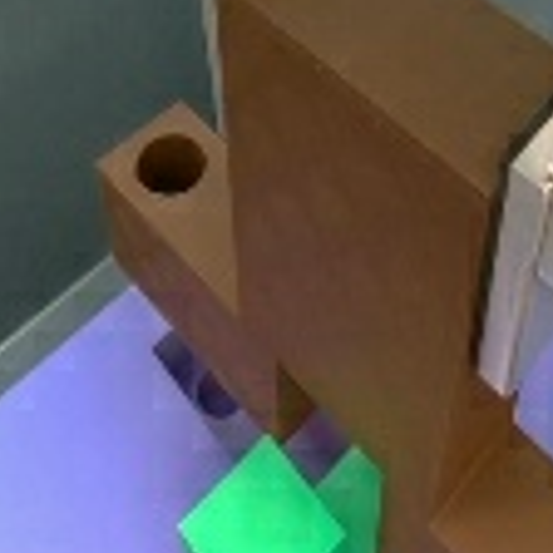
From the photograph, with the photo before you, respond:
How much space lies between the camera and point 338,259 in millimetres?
142

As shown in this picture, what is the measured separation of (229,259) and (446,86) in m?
0.090

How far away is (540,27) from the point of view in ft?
1.274

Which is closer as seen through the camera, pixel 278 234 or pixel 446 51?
pixel 446 51

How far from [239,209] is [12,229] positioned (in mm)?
209

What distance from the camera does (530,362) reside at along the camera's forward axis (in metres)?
0.124

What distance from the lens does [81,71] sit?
13.59 inches

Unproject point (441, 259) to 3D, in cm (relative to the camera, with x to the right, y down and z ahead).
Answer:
(2.6, -0.2, 11.9)

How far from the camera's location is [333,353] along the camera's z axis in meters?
0.159

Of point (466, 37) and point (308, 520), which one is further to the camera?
point (308, 520)

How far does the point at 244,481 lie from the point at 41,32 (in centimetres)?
19.6

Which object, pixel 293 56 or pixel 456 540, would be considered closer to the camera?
pixel 293 56

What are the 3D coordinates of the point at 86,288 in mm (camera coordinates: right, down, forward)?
(-88, 5, 370)

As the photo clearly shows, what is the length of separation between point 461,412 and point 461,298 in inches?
0.99

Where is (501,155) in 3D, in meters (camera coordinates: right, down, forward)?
(0.032, -0.013, 0.110)

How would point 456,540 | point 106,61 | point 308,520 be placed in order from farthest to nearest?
point 106,61
point 308,520
point 456,540

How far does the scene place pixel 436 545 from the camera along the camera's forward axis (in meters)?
0.157

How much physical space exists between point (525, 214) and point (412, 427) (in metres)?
0.051

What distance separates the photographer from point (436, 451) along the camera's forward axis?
14.3 centimetres

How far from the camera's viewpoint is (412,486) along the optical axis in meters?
0.156

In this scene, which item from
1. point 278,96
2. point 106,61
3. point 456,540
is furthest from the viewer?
point 106,61

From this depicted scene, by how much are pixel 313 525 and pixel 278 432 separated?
2.2cm

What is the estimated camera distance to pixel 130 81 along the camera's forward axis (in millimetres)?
362
